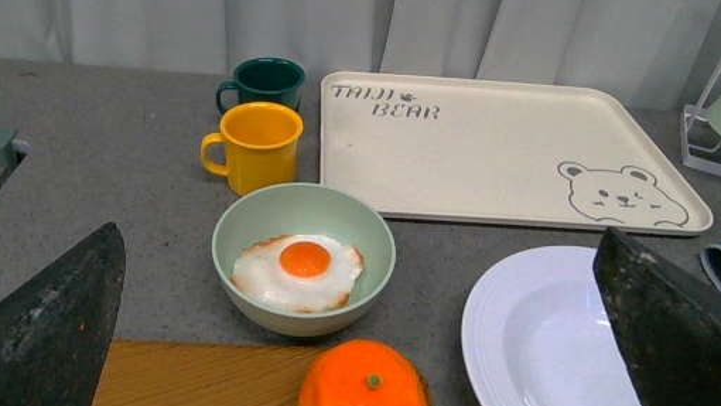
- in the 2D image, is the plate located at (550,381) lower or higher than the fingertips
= lower
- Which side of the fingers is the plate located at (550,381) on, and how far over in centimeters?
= right by 16.0
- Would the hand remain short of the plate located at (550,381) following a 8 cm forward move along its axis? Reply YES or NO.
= YES
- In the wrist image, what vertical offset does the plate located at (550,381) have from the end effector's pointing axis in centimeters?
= down by 26.7
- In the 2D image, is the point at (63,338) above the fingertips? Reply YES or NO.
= NO
